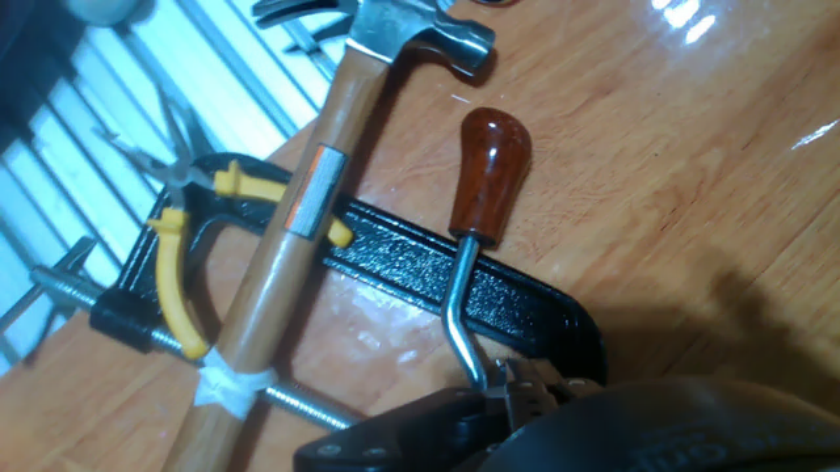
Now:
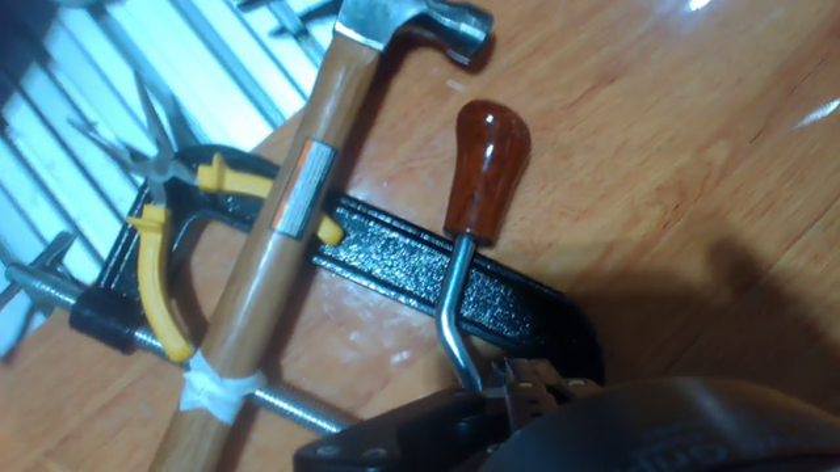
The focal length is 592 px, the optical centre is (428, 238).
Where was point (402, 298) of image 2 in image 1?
[409, 298]
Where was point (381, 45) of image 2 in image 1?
[390, 58]
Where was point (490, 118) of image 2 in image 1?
[493, 124]
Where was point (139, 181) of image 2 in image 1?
[158, 188]
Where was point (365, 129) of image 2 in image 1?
[374, 138]
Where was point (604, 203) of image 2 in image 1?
[603, 208]
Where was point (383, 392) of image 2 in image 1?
[391, 392]
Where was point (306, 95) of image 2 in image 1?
[318, 107]
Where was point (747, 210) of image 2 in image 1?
[741, 214]
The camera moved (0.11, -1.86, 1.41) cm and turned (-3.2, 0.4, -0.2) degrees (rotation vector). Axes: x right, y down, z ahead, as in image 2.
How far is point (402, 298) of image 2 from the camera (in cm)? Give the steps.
In image 1: (409, 298)
Lens distortion: small
Without the rotation = (409, 298) rotated by (3.2, -0.4, 0.2) degrees = (405, 265)
Parallax in y = 265 - 298 = -33 px
Pixels from centre = 265 - 238 = 27 px
Depth = (focal length × move down - pixels from centre × move ahead) / parallax = (592 × (-1.86) - 27 × 1.41) / (-33) = (-1101.12 - 38.07) / (-33) = -1139.19 / (-33) = 34.5 cm
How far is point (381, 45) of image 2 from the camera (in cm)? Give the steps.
In image 1: (390, 58)
Lens distortion: small
Without the rotation = (390, 58) rotated by (3.2, -0.4, 0.2) degrees = (386, 21)
Parallax in y = 21 - 45 = -24 px
Pixels from centre = 21 - 238 = -217 px
Depth = (focal length × move down - pixels from centre × move ahead) / parallax = (592 × (-1.86) - (-217) × 1.41) / (-24) = (-1101.12 - (-305.97)) / (-24) = -795.15 / (-24) = 33.1 cm
